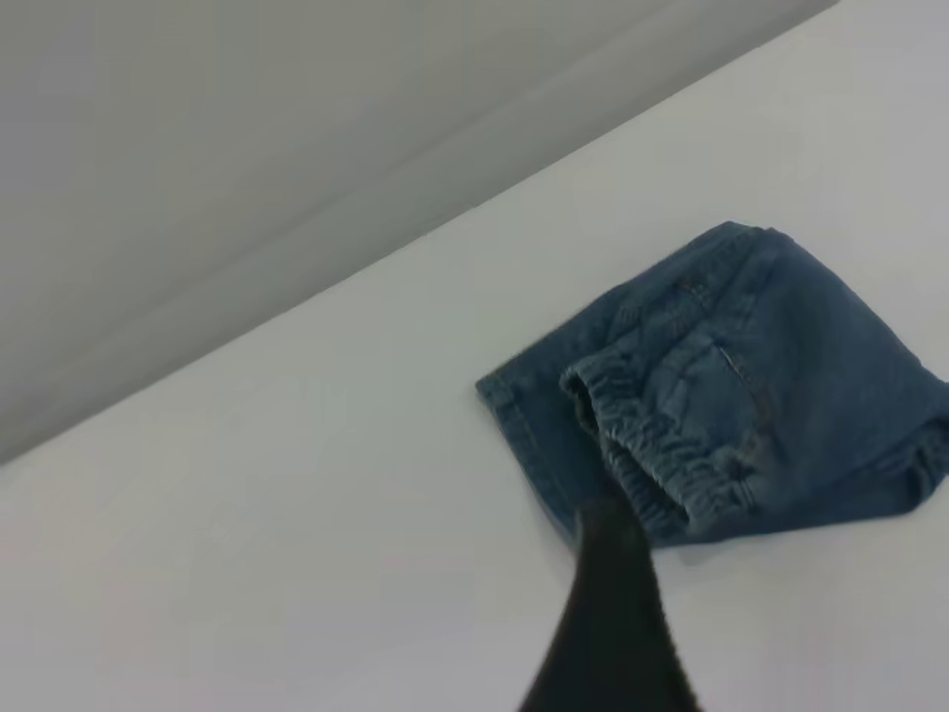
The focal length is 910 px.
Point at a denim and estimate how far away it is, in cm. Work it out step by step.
Position in the image: (730, 386)
Edges: (558, 523), (884, 325)
Span in pixels = √((884 - 558)² + (523 - 325)²) = 381 px
Real span ≈ 26.2 cm
Distance = focal length · real span / span in pixels = 910 · 26.2 / 381 = 62.6 cm
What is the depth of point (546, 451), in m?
0.66
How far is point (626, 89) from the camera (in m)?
0.92
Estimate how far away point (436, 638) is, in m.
0.60
